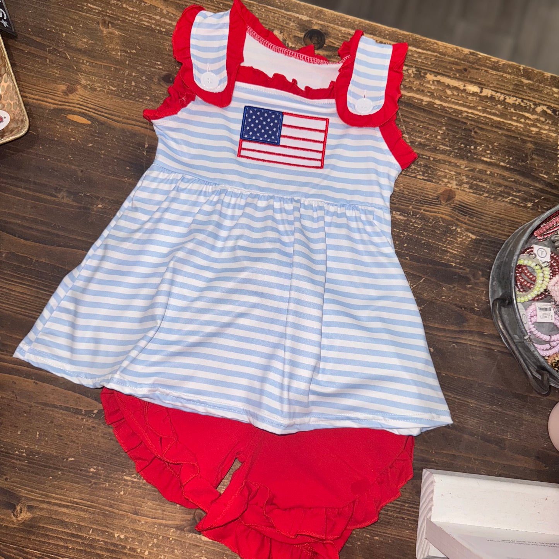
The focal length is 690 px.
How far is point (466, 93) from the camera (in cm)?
79.5
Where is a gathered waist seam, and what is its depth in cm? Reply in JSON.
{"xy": [270, 193], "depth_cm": 74.0}
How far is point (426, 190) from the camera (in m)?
0.796
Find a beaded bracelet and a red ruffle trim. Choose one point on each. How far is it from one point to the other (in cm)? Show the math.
Beaded bracelet: pixel (539, 278), depth ≈ 76.0 cm
Red ruffle trim: pixel (282, 84), depth ≈ 72.4 cm
Offset across the image ≈ 35.1 cm
Depth offset = 76.0 - 72.4 = 3.6 cm
Total distance = √(offset across the image² + depth offset²) = √(35.1² + 3.6²) = 35.3 cm
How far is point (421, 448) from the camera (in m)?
0.781
